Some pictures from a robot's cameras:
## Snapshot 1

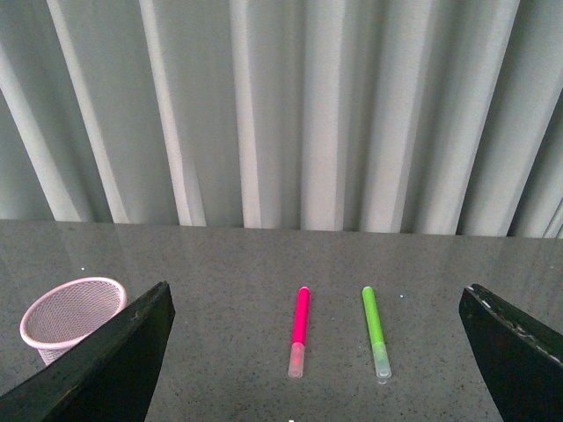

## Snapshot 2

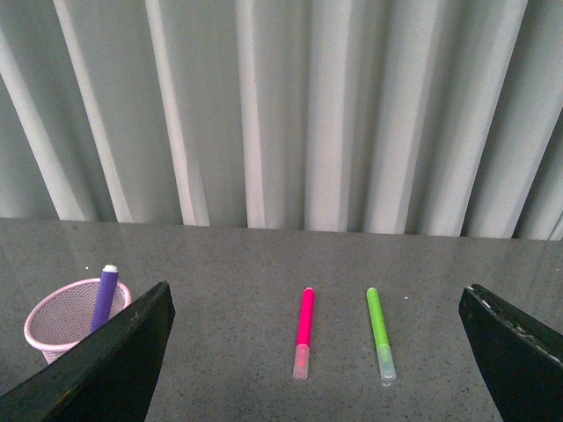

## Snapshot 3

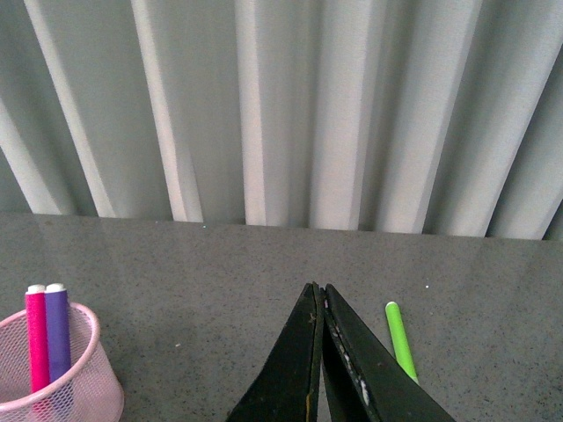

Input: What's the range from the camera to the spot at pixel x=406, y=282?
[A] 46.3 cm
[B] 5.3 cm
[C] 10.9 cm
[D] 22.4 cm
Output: A
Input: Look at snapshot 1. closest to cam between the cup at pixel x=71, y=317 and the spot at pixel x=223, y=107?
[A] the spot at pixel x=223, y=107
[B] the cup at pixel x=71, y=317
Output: B
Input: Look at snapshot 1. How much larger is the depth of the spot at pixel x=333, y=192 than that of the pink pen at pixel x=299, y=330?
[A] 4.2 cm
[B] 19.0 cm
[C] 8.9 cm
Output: B
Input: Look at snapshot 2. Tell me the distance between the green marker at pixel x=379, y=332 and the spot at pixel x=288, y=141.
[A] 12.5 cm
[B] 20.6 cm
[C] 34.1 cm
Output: C
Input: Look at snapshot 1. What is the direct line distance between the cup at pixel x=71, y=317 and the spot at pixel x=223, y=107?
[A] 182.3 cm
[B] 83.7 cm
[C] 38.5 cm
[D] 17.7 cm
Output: C
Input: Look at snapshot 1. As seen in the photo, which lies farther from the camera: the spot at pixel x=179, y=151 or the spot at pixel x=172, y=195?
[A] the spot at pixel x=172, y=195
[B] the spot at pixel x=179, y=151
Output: A
